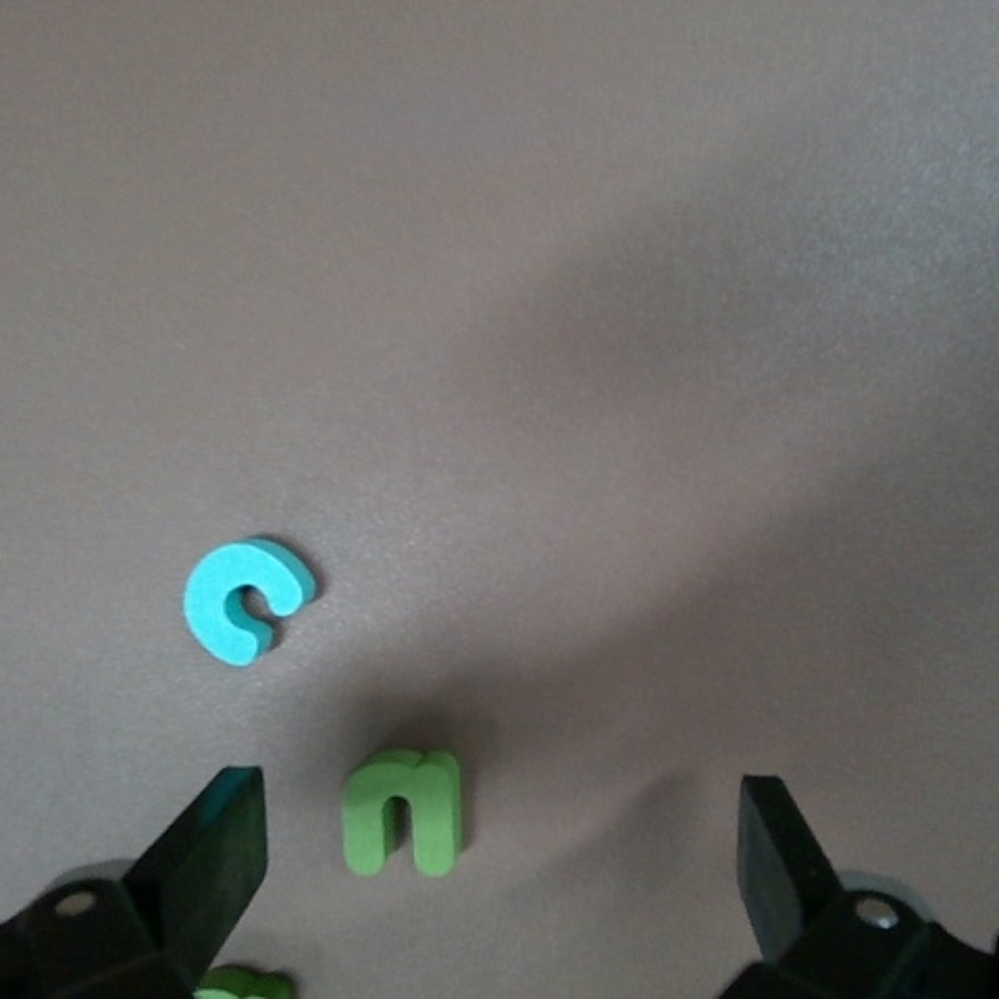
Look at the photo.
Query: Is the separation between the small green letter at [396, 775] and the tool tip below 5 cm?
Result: Yes
